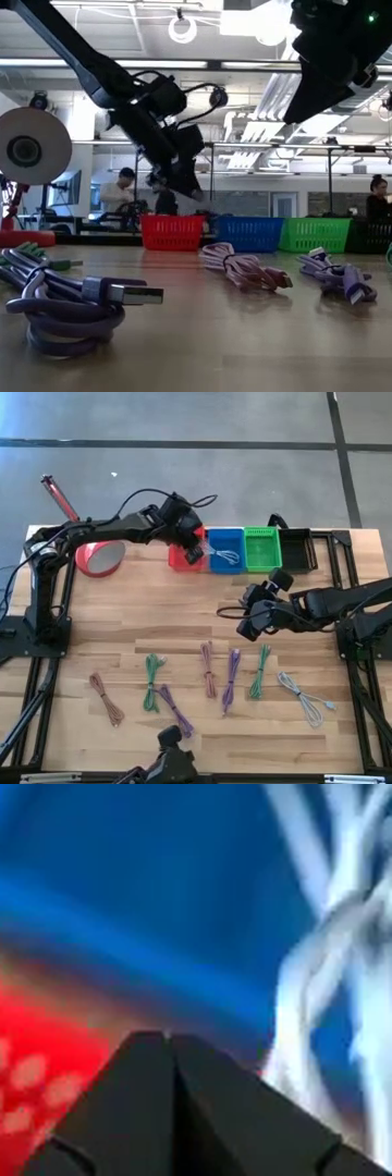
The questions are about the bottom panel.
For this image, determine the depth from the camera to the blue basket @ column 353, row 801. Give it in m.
About 0.215 m from the camera.
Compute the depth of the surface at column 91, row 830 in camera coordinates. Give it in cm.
Maybe 20.3 cm.
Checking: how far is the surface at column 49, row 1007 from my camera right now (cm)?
Roughly 18.6 cm.
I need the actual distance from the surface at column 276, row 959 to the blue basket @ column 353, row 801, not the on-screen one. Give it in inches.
I get 1.8 in.
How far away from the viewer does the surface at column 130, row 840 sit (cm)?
About 20.5 cm from the camera.
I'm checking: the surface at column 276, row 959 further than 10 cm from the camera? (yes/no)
Yes.
